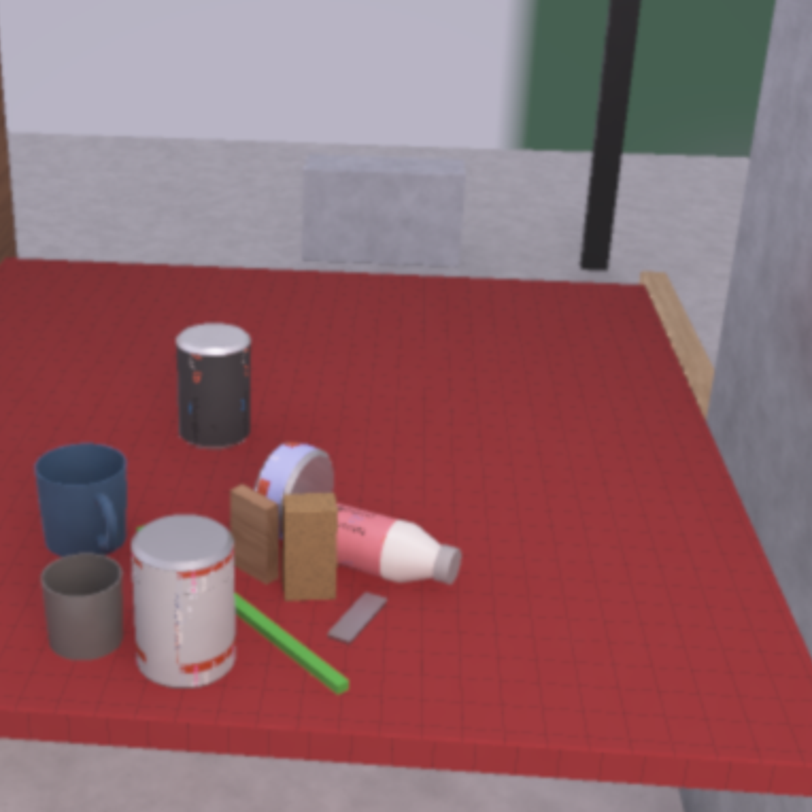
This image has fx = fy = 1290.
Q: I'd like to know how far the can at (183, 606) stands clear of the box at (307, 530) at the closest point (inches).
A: approx. 3 in
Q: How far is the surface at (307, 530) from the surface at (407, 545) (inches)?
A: approx. 3 in
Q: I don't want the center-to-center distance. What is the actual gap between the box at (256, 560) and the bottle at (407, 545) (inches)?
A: approx. 1 in
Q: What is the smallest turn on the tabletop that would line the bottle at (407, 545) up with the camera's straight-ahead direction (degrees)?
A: approx. 68 deg
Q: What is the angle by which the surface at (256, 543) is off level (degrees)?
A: approx. 90 deg
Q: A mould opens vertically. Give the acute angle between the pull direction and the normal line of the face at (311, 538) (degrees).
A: approx. 90 deg
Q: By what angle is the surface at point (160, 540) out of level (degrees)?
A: approx. 0 deg
